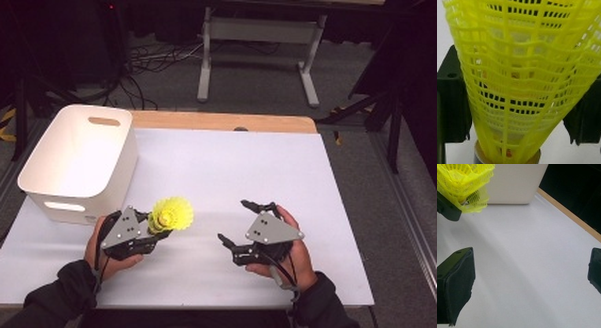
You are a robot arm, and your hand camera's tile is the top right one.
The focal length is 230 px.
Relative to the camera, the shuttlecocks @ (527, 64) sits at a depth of 6.4 cm.
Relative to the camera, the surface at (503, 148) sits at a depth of 8.5 cm.
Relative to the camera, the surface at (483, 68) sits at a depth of 6.7 cm.
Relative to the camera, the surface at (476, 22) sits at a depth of 6.1 cm.
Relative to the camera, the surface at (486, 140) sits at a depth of 8.7 cm.
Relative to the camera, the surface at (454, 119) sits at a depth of 8.6 cm.
